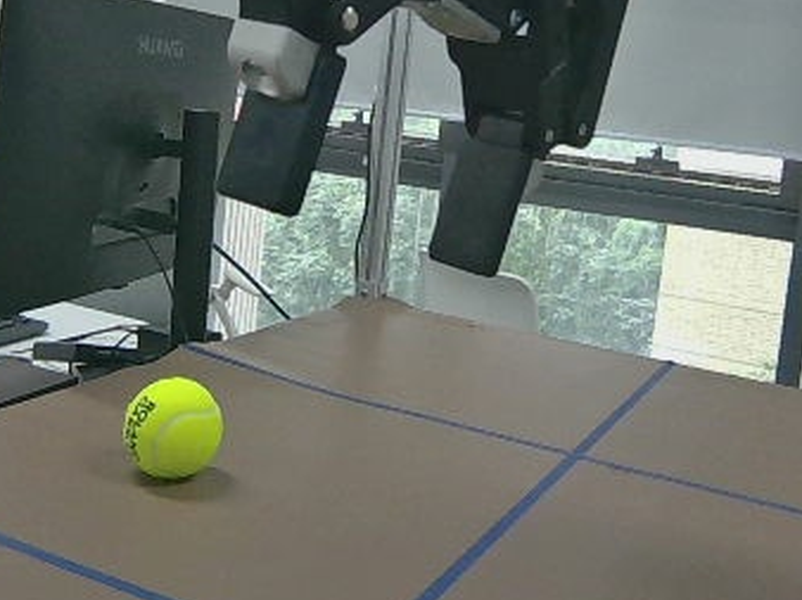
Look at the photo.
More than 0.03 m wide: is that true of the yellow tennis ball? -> Yes
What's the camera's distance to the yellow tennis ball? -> About 0.747 m
